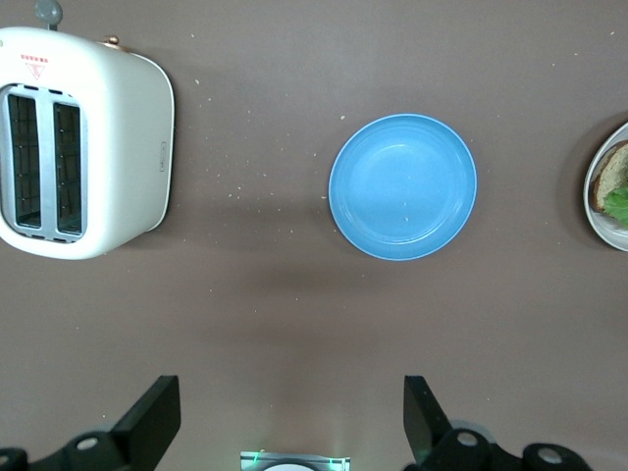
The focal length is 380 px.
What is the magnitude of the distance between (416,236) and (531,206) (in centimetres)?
16.8

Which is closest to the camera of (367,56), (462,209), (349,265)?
(367,56)

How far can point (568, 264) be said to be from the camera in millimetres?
561

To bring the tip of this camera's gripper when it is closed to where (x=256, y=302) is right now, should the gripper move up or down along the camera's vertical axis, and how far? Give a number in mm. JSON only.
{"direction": "down", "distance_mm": 35}

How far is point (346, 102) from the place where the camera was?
1.643 ft

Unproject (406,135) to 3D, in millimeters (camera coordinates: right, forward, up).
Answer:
(119, 504, 138)

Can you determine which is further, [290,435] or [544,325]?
[290,435]

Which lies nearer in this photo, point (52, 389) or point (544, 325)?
point (544, 325)

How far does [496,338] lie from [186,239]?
1.645 ft

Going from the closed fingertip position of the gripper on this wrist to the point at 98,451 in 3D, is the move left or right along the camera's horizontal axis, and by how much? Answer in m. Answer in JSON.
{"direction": "left", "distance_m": 0.048}

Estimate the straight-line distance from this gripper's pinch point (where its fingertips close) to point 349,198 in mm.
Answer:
389

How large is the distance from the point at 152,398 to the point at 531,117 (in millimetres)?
550

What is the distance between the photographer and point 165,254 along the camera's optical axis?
1.857 ft

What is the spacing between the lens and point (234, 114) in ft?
1.661

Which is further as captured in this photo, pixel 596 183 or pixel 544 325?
pixel 544 325

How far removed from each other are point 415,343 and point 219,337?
31.3cm

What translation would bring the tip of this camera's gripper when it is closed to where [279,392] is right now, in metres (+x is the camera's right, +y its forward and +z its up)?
(-0.054, 0.472, -0.195)

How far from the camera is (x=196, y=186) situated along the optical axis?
535 millimetres

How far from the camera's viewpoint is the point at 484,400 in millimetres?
634

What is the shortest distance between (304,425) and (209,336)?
23.0 centimetres

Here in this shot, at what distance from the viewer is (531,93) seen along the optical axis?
49.4 cm

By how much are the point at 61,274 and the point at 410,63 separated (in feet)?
1.936

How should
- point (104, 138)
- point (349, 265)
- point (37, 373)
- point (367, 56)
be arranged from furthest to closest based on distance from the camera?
point (37, 373) → point (349, 265) → point (367, 56) → point (104, 138)

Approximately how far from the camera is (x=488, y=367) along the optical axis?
615 millimetres

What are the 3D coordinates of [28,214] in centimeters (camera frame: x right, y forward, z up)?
(-31.0, 40.6, 2.7)

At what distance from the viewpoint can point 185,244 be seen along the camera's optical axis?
0.561m

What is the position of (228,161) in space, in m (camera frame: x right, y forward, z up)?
(-0.123, 0.525, 0.108)
